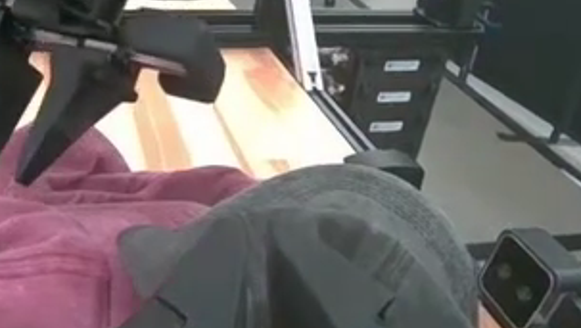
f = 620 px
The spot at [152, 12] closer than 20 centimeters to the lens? No
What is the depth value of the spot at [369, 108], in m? 0.787 meters
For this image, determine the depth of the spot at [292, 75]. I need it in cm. 65.2 centimeters
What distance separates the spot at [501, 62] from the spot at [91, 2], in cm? 262.0 centimeters
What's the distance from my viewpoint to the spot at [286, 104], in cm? 59.6 centimeters
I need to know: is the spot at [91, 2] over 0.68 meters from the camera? No
